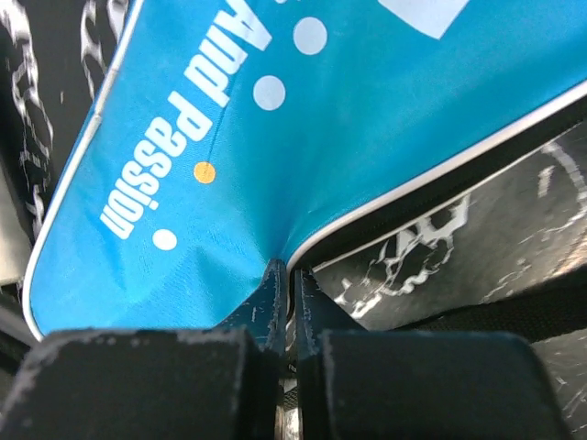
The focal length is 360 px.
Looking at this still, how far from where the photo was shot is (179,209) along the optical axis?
0.545ft

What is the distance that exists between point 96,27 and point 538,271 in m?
0.216

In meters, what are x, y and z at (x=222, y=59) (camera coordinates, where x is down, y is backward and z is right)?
(-0.065, -0.141, -0.030)

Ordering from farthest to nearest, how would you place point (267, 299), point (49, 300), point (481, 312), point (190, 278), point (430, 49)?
point (49, 300)
point (190, 278)
point (481, 312)
point (430, 49)
point (267, 299)

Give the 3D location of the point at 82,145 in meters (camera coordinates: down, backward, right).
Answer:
(-0.037, -0.168, -0.102)

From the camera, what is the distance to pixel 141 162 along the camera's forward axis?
0.541 feet

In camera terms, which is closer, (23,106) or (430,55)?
(430,55)

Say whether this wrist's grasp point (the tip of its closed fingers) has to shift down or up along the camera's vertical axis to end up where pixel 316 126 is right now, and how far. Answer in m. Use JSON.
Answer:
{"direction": "up", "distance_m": 0.057}

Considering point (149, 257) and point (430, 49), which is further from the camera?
point (149, 257)

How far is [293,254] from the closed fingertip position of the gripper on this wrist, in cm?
0.7

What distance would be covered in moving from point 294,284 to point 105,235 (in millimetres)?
111

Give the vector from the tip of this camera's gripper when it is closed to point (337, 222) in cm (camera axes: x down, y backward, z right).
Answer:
(-2.0, 0.4, 1.8)

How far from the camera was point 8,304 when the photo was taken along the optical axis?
0.806 feet

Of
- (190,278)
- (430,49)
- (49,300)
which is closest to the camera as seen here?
(430,49)

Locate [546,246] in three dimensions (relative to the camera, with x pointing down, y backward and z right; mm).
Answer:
(8, -135, 95)

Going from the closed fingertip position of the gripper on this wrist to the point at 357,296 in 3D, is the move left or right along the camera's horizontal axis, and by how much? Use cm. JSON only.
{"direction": "right", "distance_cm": 2.9}

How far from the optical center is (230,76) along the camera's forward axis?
0.142 metres

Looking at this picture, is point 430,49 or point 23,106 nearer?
point 430,49

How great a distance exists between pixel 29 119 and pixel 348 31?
0.173 m

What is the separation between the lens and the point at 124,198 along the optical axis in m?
0.171

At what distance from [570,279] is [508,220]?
0.033 metres

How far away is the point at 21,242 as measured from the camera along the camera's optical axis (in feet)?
0.666

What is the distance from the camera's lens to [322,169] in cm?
14.4

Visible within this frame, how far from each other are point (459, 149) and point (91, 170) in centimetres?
16.3

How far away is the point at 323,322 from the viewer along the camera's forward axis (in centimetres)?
8.5

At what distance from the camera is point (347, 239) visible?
0.151 meters

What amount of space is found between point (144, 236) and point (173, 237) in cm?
1.6
